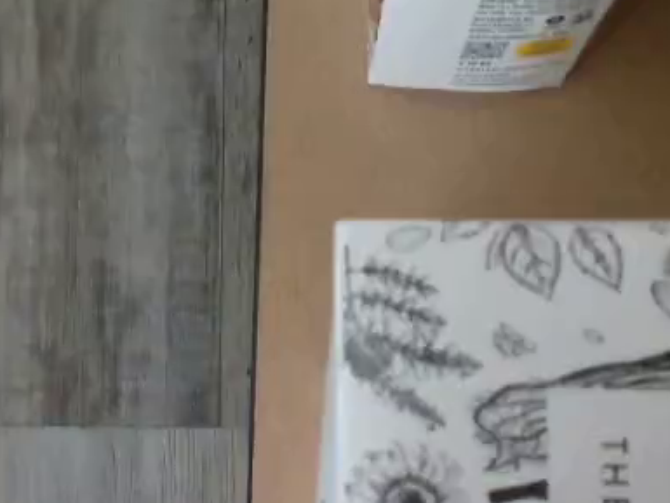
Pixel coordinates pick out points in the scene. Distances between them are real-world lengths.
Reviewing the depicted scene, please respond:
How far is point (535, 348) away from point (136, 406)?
273mm

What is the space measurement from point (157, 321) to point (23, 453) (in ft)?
0.223

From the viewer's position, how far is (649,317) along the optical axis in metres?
0.125

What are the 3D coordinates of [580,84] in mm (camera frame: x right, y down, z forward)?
(73, -50, 326)

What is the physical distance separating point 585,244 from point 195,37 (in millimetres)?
303

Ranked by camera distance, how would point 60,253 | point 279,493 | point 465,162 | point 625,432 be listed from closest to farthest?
point 625,432, point 279,493, point 465,162, point 60,253

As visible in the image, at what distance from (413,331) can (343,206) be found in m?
0.193

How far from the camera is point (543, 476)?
0.120 metres

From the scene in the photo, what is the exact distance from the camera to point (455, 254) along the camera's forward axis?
128 millimetres

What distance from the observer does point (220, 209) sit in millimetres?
393

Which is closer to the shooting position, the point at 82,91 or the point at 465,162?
the point at 465,162

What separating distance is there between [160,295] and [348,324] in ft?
0.874

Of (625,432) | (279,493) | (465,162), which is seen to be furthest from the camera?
(465,162)

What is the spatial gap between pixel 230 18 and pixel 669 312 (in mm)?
311

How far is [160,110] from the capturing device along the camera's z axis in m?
0.401

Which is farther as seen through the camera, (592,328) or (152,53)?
(152,53)

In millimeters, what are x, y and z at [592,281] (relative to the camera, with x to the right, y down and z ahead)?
(30, 4, 126)

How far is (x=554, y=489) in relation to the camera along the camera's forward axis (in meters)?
0.120

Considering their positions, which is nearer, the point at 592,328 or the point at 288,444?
the point at 592,328

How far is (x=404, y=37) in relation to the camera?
286 millimetres

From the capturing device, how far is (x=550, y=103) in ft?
1.066

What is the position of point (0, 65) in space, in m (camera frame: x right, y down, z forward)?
(-0.128, -0.071, 0.403)

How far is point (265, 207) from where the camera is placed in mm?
319
